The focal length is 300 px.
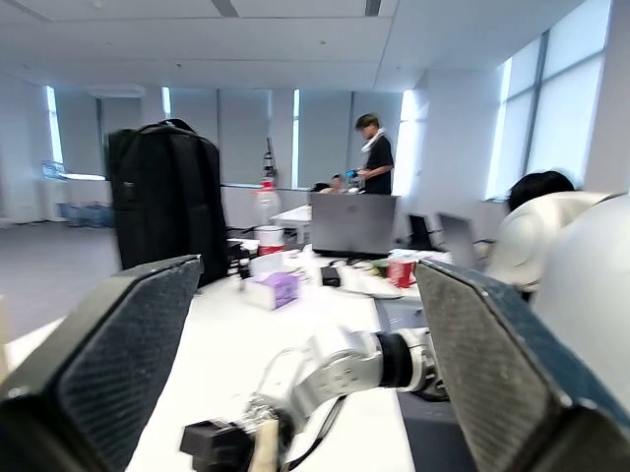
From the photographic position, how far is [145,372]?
2.66 inches

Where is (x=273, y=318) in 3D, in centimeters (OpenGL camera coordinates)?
(-9.3, -14.9, -66.0)

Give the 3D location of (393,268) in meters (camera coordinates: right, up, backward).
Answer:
(0.238, -0.054, -0.903)

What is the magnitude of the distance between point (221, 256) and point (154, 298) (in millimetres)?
813

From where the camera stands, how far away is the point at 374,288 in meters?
0.86

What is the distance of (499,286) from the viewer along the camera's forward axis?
6.7 centimetres

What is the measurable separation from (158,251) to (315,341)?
1.823 ft

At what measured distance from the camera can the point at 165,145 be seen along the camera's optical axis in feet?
2.18

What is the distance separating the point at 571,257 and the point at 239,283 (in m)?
0.76

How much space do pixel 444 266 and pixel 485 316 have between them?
2.4 centimetres

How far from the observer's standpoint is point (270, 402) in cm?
26.5

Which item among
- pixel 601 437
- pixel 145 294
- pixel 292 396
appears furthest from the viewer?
pixel 292 396

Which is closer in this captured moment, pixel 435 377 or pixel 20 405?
pixel 20 405

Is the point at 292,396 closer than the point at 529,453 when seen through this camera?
No

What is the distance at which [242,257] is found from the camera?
0.83 metres

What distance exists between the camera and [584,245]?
0.547 feet

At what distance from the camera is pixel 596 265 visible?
0.15m

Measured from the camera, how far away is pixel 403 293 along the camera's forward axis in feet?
2.77

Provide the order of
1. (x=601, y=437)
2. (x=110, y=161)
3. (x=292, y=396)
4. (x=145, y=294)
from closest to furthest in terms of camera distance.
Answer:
1. (x=601, y=437)
2. (x=145, y=294)
3. (x=292, y=396)
4. (x=110, y=161)

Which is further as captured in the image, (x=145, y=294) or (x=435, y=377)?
(x=435, y=377)

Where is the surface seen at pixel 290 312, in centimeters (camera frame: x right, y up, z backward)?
(-5.7, -14.4, -69.8)

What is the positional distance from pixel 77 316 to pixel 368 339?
286mm

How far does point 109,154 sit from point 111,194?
8.6 centimetres
